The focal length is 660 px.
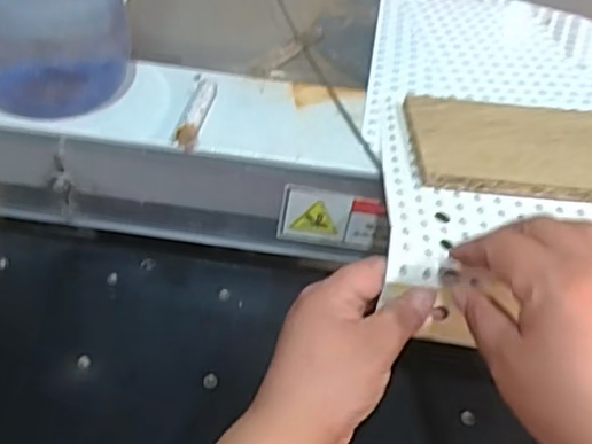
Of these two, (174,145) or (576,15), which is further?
(576,15)

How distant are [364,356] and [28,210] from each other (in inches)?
11.05

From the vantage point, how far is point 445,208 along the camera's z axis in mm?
424

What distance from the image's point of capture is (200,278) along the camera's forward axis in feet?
1.645

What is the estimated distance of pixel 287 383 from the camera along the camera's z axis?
13.46 inches

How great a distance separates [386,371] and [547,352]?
94 mm

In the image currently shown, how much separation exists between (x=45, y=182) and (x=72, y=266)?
0.254ft

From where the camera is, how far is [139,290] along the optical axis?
0.485 m

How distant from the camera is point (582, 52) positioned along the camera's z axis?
1.959 ft

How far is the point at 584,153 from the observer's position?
0.459 meters

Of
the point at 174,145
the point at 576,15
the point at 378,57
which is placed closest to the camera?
the point at 174,145

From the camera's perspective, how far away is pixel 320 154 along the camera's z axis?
1.475 ft

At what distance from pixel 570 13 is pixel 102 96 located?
46.9 cm

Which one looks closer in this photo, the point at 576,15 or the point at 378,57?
the point at 378,57

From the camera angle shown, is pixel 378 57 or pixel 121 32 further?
pixel 378 57

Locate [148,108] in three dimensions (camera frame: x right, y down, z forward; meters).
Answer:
(-0.106, -0.082, 0.460)

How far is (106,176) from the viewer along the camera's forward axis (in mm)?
452

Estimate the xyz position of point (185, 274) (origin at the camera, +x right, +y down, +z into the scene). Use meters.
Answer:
(-0.086, 0.038, 0.503)

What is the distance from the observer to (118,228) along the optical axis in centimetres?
48.9

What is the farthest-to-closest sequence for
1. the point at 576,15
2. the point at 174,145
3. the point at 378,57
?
the point at 576,15 → the point at 378,57 → the point at 174,145

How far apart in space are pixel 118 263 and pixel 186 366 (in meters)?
0.106

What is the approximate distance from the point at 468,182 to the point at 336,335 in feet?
0.473

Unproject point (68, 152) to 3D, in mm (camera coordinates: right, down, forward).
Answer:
(-158, -49, 443)
